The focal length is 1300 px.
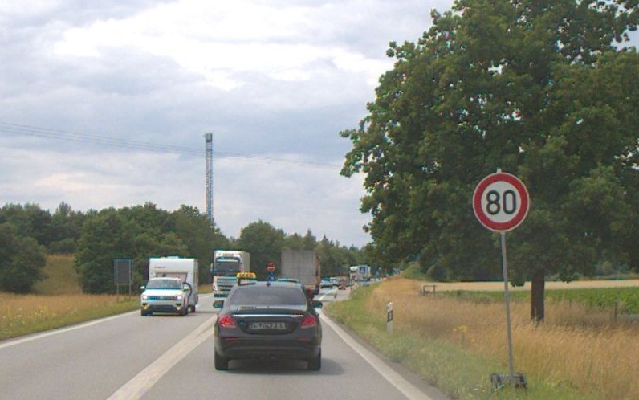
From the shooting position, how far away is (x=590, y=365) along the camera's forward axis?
869 inches

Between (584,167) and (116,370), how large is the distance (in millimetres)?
24619

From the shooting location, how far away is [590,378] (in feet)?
71.0

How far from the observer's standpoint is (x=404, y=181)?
38.8m

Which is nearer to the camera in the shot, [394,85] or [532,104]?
[532,104]

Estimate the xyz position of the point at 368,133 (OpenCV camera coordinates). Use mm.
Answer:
(1578, -2006, 41707)

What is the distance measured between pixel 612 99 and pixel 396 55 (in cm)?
737

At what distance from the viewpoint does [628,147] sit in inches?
1500

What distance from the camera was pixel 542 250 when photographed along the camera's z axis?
36.6 meters

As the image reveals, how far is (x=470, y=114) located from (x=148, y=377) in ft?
72.0

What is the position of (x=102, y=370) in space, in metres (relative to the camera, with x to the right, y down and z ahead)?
(-3.63, 2.71, 21.49)

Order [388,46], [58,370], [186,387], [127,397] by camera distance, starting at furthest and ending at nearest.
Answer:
[388,46] > [58,370] > [186,387] > [127,397]

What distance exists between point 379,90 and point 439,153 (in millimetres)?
4895

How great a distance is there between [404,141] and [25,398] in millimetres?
24780

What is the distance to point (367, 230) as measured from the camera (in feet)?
150

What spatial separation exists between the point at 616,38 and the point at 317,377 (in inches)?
1023

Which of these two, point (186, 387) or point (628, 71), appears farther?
point (628, 71)

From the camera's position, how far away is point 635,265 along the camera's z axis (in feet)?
139

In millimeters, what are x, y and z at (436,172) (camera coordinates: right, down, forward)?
(3693, -819, 41176)

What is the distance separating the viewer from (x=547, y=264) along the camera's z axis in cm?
3992

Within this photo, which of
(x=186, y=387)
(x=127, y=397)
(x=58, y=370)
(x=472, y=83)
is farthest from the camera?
(x=472, y=83)

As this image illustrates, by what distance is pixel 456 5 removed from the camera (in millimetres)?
38418

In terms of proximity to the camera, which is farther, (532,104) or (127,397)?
(532,104)
